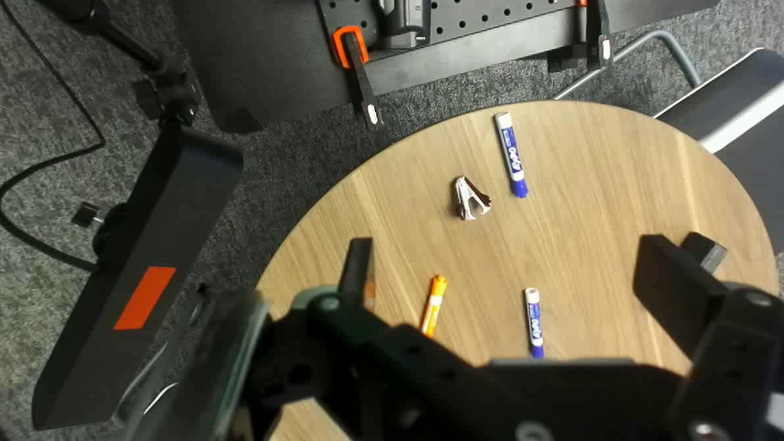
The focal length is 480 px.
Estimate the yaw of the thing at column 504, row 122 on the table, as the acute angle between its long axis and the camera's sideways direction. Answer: around 75 degrees
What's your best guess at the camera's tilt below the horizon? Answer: around 71 degrees
